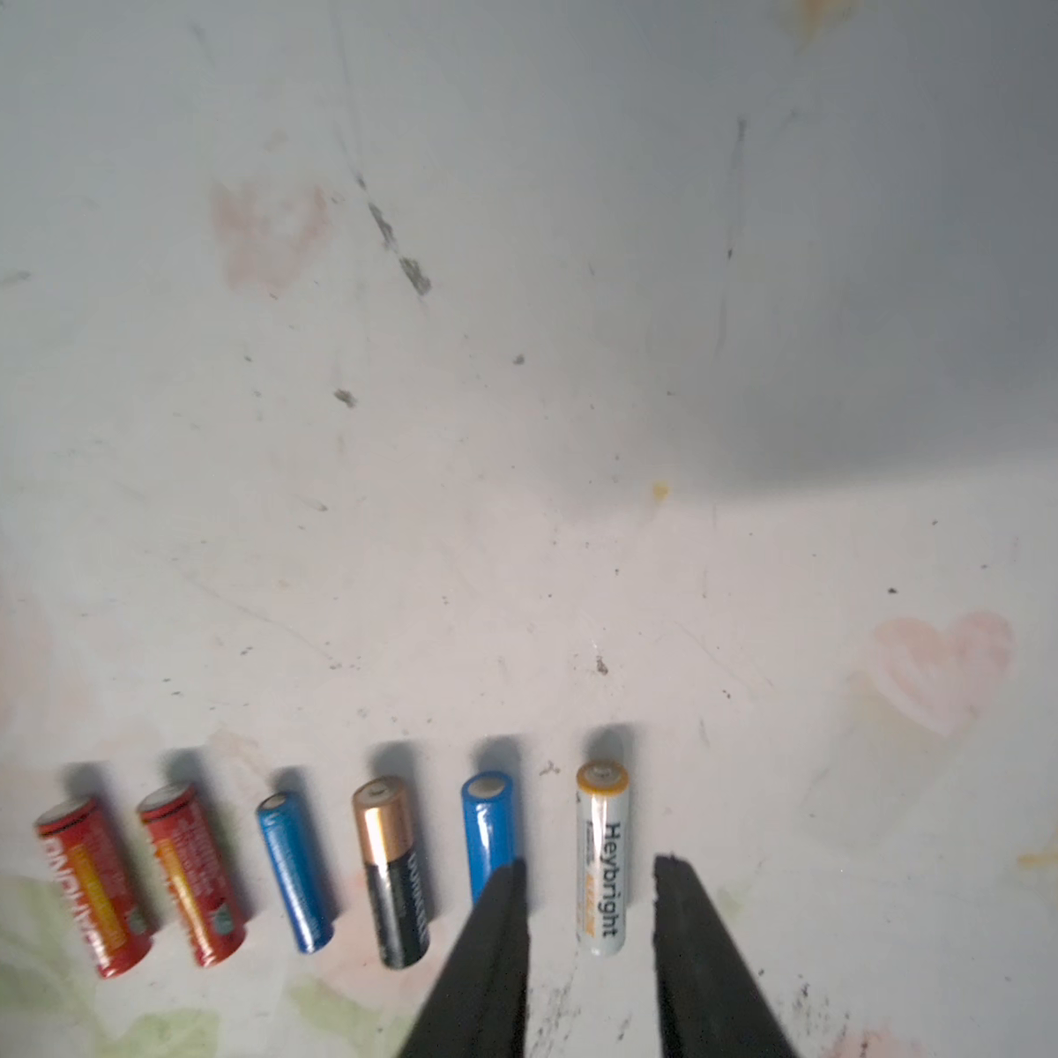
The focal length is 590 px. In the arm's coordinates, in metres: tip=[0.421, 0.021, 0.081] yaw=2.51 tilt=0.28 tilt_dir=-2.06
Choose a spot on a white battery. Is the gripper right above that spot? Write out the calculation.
White battery: pixel (606, 799)
Spot straight below the gripper: (584, 693)
Offset right in the image ≈ 0.007 m
Offset up in the image ≈ -0.021 m
Image right, in the arm's axes = (cos(yaw), sin(yaw)) = (cos(2.51), sin(2.51)) = (-0.807, 0.590)
Image up, in the arm's axes = (-sin(yaw), cos(yaw)) = (-0.590, -0.807)
Move = offset right × image right + offset up × image up = 0.007 × (-0.807, 0.590) + (-0.021) × (-0.590, -0.807) = (0.007, 0.021) m
Goal = tip + move = (0.421, 0.021) + (0.007, 0.021) = (0.428, 0.042) m
Length of the move = √(0.007² + 0.021²) = 0.022 m
Lined up (within 0.02 m)? 0.022 ≥ 0.02, so no
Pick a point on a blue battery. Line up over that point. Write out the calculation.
Blue battery: pixel (282, 809)
Spot straight below the gripper: (584, 693)
Offset right in the image ≈ -0.082 m
Offset up in the image ≈ -0.030 m
Image right, in the arm's axes = (cos(yaw), sin(yaw)) = (cos(2.51), sin(2.51)) = (-0.807, 0.590)
Image up, in the arm's axes = (-sin(yaw), cos(yaw)) = (-0.590, -0.807)
Move = offset right × image right + offset up × image up = -0.082 × (-0.807, 0.590) + (-0.030) × (-0.590, -0.807) = (0.084, -0.024) m
Goal = tip + move = (0.421, 0.021) + (0.084, -0.024) = (0.505, -0.003) m
Length of the move = √(0.084² + (-0.024)²) = 0.087 m
Lined up already (within 0.02 m)? 0.087 ≥ 0.02, so no
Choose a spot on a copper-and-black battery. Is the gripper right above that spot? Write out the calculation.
Copper-and-black battery: pixel (383, 799)
Spot straight below the gripper: (584, 693)
Offset right in the image ≈ -0.053 m
Offset up in the image ≈ -0.024 m
Image right, in the arm's axes = (cos(yaw), sin(yaw)) = (cos(2.51), sin(2.51)) = (-0.807, 0.590)
Image up, in the arm's axes = (-sin(yaw), cos(yaw)) = (-0.590, -0.807)
Move = offset right × image right + offset up × image up = -0.053 × (-0.807, 0.590) + (-0.024) × (-0.590, -0.807) = (0.057, -0.012) m
Goal = tip + move = (0.421, 0.021) + (0.057, -0.012) = (0.478, 0.009) m
Length of the move = √(0.057² + (-0.012)²) = 0.058 m
Lined up (within 0.02 m)? 0.058 ≥ 0.02, so no
